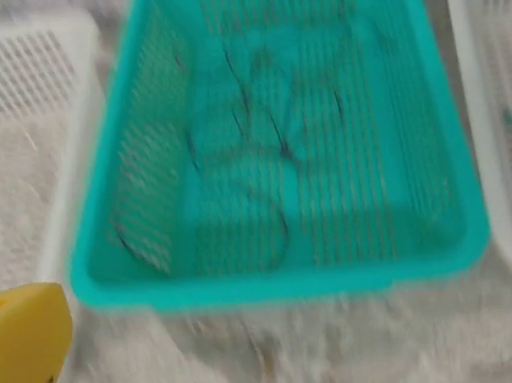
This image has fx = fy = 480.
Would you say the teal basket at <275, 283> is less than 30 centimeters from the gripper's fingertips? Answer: Yes.
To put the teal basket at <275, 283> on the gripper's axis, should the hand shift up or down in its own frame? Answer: Down.
